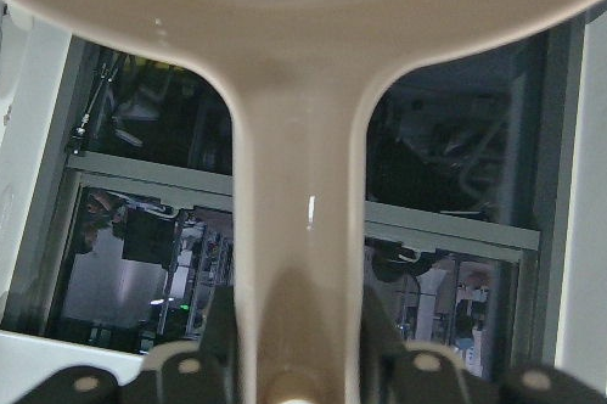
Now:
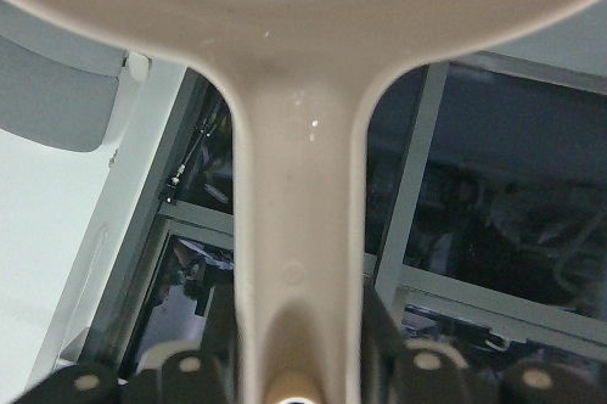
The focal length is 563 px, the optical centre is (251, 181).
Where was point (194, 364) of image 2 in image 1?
on the gripper
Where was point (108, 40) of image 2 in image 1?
moved
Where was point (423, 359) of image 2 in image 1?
on the gripper
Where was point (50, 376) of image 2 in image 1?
on the gripper
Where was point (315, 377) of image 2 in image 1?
moved
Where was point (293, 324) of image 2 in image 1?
moved
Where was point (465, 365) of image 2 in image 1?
on the gripper
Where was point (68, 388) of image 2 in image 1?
on the gripper
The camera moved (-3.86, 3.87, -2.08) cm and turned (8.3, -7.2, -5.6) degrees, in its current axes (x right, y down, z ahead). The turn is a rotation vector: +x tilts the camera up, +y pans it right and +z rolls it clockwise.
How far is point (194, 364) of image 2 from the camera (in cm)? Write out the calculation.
Match in image 1: it moves with the camera, so can't triangulate
Depth by eye: about 10.1 cm
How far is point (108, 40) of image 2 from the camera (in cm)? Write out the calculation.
Match in image 1: it moved, so can't triangulate
Depth by eye: about 13.6 cm
